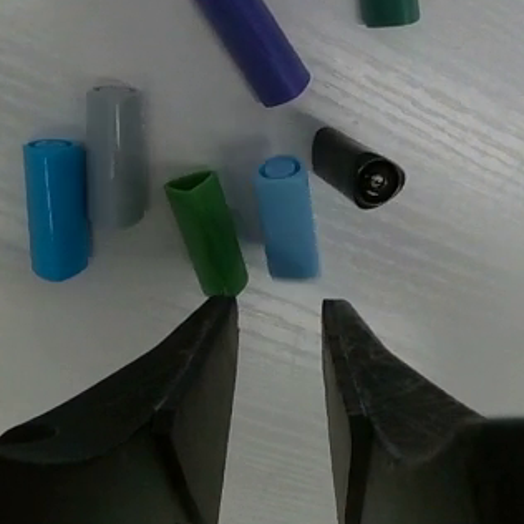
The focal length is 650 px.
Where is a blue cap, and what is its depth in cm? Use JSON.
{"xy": [229, 2], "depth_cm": 13.5}
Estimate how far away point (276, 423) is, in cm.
18.6
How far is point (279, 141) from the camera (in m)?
0.156
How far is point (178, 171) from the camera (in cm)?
15.3
